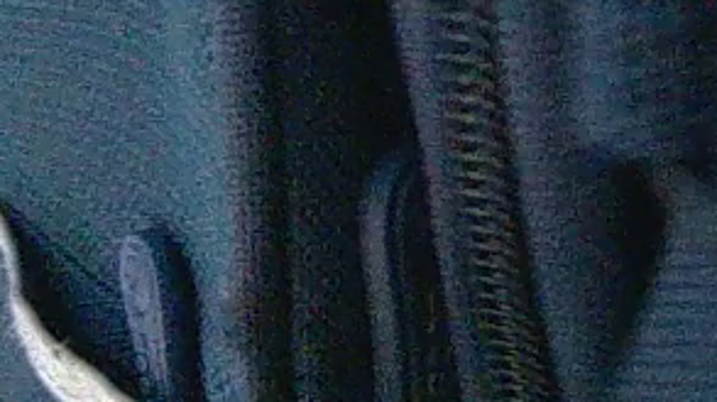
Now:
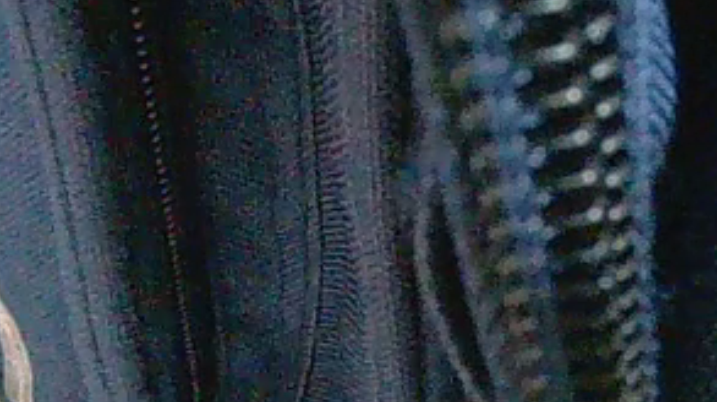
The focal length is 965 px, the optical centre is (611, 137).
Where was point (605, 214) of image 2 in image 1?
moved
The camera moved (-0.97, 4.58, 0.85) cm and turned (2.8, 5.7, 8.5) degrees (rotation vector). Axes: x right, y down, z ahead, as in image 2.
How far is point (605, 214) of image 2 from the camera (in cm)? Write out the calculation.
Same point in image 1: it moved, so can't triangulate
Estimated depth ≈ 4.9 cm
